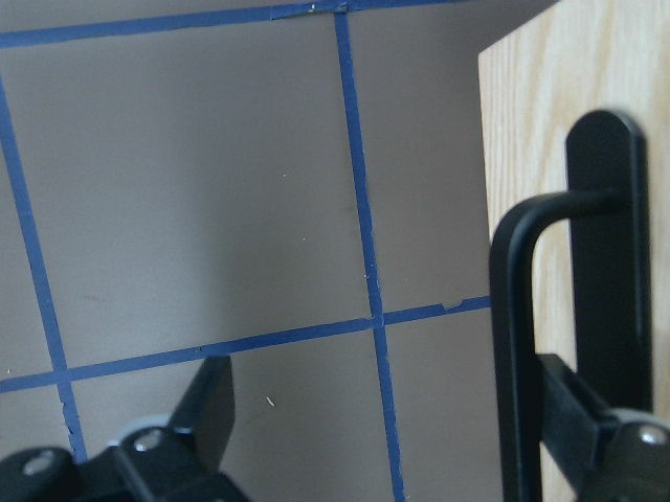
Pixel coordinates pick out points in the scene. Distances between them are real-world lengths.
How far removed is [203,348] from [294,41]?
0.239m

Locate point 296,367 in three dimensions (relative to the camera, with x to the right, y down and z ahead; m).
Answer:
(-0.037, 0.094, 0.387)

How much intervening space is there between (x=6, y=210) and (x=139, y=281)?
10.2 cm

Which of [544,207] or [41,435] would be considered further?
[41,435]

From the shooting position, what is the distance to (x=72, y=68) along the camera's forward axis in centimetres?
33.7

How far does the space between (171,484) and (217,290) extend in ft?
0.972

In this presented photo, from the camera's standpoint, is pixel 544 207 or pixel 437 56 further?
pixel 437 56

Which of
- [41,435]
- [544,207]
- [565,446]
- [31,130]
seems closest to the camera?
[565,446]

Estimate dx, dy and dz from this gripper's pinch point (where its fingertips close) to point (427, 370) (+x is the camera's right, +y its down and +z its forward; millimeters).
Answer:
(57, 61, 242)

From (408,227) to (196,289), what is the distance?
16.9cm

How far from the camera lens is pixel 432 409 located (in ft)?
1.335

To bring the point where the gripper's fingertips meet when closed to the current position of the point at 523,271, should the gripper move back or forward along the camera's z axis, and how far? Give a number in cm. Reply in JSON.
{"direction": "back", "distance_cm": 2.2}

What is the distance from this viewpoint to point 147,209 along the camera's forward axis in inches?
14.03

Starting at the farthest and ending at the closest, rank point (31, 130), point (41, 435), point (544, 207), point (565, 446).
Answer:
point (41, 435), point (31, 130), point (544, 207), point (565, 446)

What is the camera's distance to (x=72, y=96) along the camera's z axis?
34.0cm

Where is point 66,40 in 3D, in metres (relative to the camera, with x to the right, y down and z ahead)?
(-0.190, -0.144, 0.335)

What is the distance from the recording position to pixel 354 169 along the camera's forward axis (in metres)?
0.372

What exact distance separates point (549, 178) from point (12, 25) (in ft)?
1.167

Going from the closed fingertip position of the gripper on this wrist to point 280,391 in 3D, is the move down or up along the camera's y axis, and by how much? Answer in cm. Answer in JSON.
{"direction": "down", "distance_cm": 7.4}

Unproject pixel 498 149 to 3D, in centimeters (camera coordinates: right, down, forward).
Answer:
(7.6, -4.9, 24.1)

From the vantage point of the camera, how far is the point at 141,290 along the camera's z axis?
0.363 meters

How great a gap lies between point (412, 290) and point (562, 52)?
9.19 inches

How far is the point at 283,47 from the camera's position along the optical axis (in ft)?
1.160

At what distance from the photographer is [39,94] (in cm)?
33.7

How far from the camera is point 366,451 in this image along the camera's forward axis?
0.404 m

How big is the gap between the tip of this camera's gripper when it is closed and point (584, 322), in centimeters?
7.8
